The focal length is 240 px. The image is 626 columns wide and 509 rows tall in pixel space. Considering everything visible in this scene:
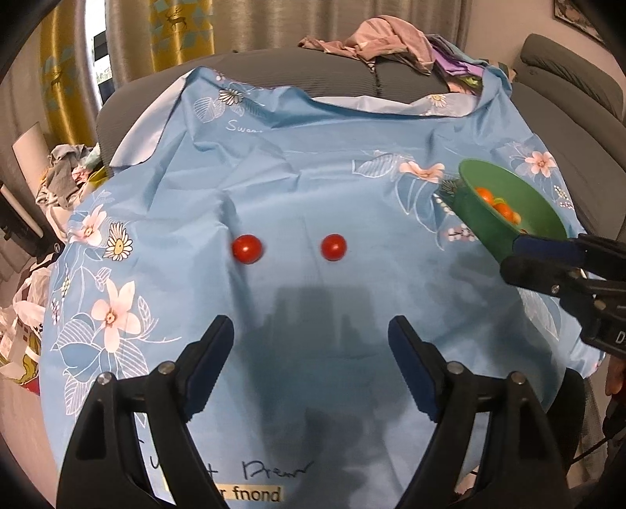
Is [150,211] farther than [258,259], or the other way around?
[150,211]

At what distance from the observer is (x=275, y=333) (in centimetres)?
20.4

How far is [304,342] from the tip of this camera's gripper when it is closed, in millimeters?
80

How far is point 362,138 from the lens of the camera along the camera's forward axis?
0.462m

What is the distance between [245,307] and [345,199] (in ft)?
0.654

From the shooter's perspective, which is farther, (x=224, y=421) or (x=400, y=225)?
(x=400, y=225)

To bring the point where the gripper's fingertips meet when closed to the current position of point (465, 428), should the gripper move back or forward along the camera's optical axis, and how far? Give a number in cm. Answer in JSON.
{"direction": "back", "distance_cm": 8.9}

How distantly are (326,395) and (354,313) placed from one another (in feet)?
0.267

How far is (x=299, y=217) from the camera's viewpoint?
0.301m

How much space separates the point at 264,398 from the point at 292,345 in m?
0.053

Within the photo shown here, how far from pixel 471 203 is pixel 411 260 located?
0.106m

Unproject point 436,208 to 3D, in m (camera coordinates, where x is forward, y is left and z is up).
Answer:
(0.287, -0.165, 0.064)

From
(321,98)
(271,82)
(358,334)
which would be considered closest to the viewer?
(358,334)

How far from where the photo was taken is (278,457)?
12.8 centimetres

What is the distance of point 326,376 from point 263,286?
0.106 m

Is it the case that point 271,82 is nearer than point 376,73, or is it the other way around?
point 271,82

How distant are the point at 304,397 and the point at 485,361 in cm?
17.4

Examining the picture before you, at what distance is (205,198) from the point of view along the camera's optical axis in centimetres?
27.5

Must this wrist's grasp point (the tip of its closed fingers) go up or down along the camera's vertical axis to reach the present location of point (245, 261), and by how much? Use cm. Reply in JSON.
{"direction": "up", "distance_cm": 2.9}

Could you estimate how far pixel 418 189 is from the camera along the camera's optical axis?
306 millimetres

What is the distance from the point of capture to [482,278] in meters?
0.219

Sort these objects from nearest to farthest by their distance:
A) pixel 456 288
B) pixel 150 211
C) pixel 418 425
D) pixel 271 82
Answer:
pixel 418 425 < pixel 456 288 < pixel 150 211 < pixel 271 82

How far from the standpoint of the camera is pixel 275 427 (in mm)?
144

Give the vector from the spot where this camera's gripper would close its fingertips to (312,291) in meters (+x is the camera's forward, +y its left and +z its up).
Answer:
(0.103, 0.001, 0.001)

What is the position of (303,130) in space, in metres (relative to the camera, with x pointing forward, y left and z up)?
(0.489, 0.024, 0.284)

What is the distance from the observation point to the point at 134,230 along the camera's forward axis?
0.252m

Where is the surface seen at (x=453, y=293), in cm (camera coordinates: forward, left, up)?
(22.7, -15.1, -4.0)
